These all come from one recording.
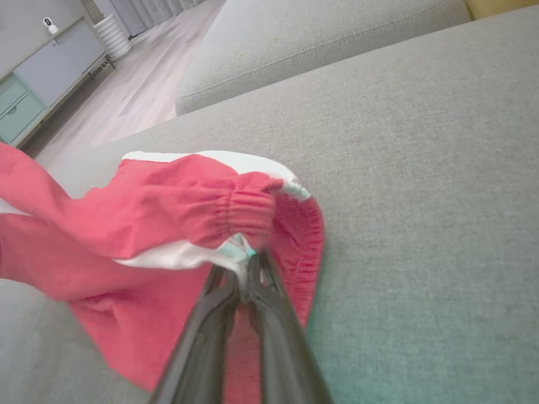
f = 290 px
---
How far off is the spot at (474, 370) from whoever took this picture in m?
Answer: 0.124 m.
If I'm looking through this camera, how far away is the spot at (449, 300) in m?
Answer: 0.144 m.
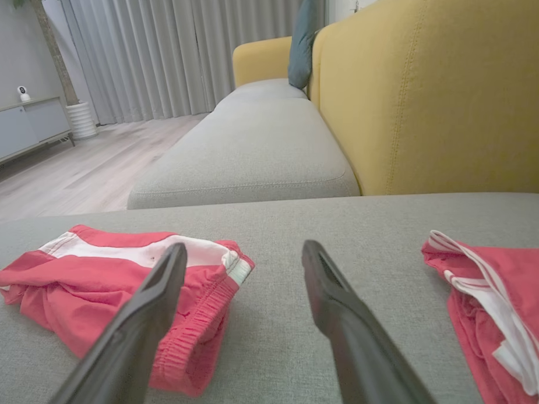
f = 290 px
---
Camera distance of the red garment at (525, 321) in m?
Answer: 0.191 m.
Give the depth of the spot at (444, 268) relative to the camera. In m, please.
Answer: 0.255 m.
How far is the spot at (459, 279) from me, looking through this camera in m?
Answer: 0.237 m.
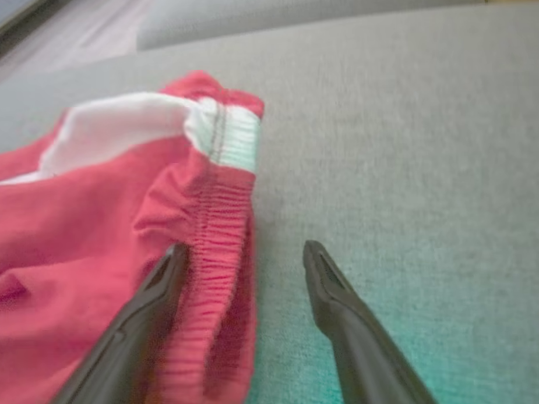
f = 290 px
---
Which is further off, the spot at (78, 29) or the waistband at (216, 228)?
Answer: The spot at (78, 29).
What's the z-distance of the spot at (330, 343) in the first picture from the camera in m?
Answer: 0.149 m.
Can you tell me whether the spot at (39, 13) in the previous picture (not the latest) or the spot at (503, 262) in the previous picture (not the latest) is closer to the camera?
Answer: The spot at (503, 262) in the previous picture (not the latest).
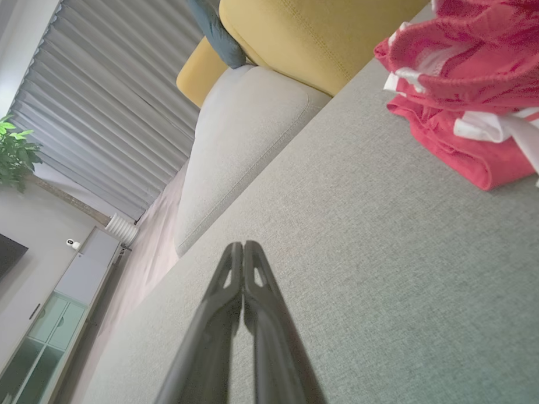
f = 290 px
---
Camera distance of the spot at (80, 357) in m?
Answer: 2.158 m.
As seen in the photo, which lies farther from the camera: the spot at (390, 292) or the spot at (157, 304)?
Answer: The spot at (157, 304).
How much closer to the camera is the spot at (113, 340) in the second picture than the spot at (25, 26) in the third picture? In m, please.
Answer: 2.089 m.
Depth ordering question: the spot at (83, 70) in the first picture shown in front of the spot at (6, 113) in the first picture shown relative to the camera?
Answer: Nope.
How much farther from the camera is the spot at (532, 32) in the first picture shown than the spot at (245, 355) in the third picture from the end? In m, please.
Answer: 0.050 m.
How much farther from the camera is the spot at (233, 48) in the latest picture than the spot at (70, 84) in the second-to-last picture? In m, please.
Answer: 1.416 m.
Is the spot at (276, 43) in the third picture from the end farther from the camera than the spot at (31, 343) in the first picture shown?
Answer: Yep.
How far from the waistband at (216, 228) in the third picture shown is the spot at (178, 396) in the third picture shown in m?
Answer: 0.052 m.
